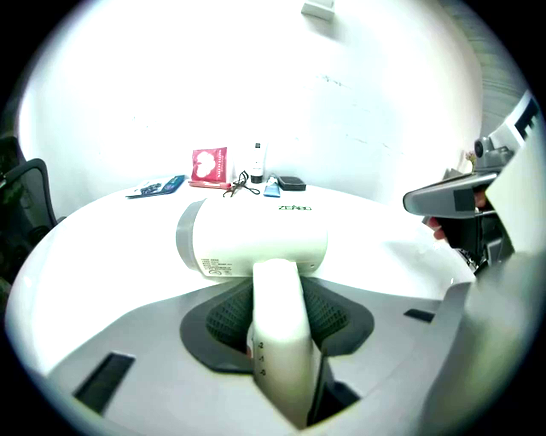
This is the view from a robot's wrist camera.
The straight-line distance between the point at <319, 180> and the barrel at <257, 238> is 35.6 cm.
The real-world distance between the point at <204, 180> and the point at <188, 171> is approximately 8.0 cm.
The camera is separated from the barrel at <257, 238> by 9.4 cm.
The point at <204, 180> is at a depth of 30.6 cm.
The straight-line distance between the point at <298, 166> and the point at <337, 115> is 19.0 cm.
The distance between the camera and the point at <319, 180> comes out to 38.6 cm.
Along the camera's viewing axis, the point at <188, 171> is 32.7 cm out.
